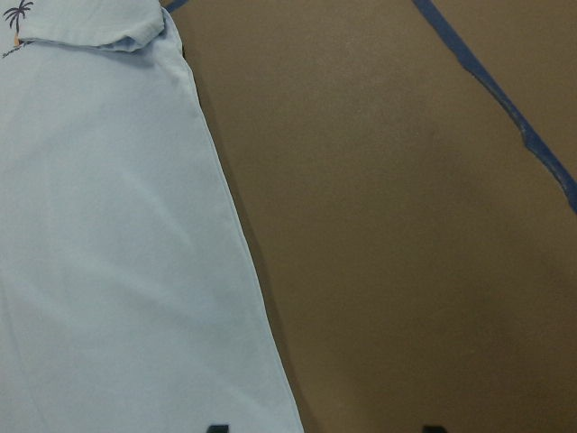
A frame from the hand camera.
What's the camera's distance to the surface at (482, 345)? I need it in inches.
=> Looks like 8.5 in.
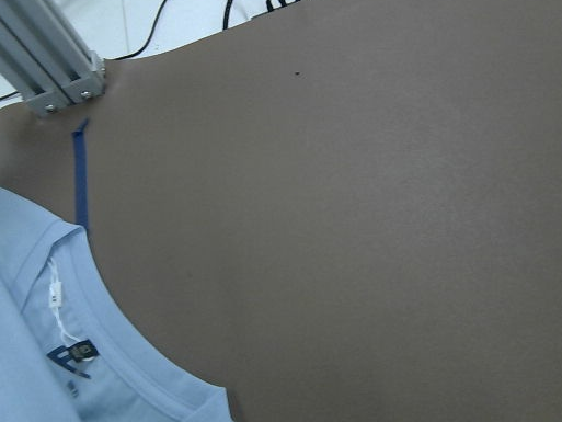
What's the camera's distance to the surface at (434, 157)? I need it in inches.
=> Looks like 12.9 in.
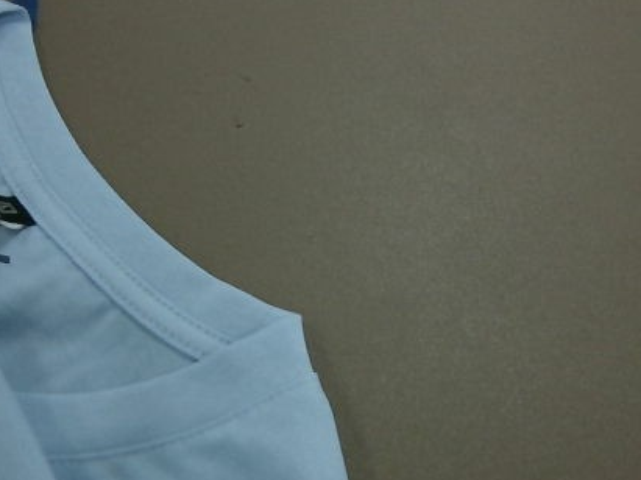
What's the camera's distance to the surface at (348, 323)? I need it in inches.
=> Looks like 7.9 in.
